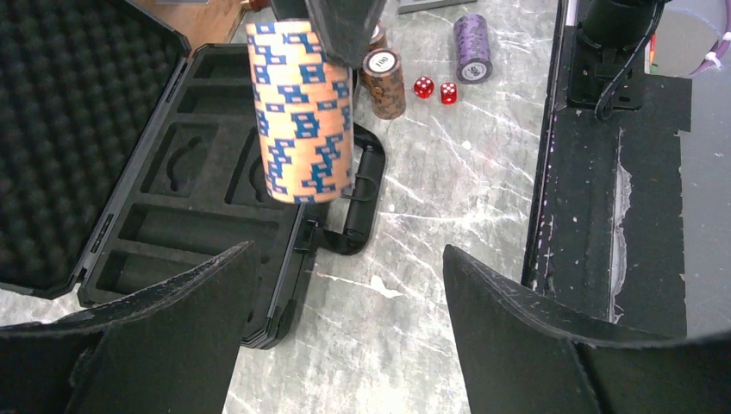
**How far into the scene is the spot at (x=282, y=109), counting from the camera, in cm? Number only.**
13.8

**Find the depth of the spot at (x=245, y=335). (Unit: cm) Number only.**
30.9

**How far does the spot at (x=147, y=253) lie from the point of view of this shot, in cm? Number only.**
35.6

**The spot at (x=350, y=345): more than 27 cm from the lens or not?**
Yes

**How far from the camera would you say the spot at (x=624, y=158) is, in cm? Number only.**
35.9

**What distance is the spot at (x=19, y=122) from the camera at, in cm? Number only.**
36.4

**At what distance from the camera does the spot at (x=340, y=394) appear, in cm? Number only.**
32.6

